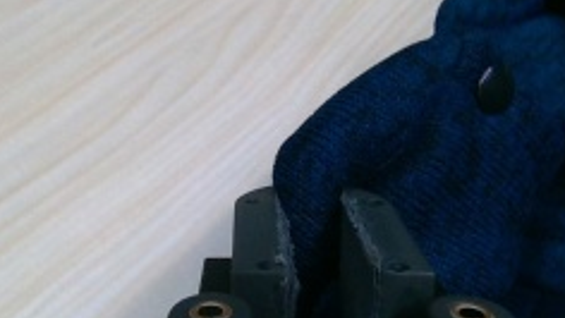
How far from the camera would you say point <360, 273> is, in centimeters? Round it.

approx. 8 cm

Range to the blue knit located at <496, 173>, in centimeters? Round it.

approx. 11 cm

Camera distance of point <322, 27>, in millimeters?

approx. 333 mm

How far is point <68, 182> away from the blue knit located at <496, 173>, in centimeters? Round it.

approx. 20 cm

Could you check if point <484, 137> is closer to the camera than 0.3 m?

yes

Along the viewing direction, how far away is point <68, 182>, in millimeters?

approx. 249 mm

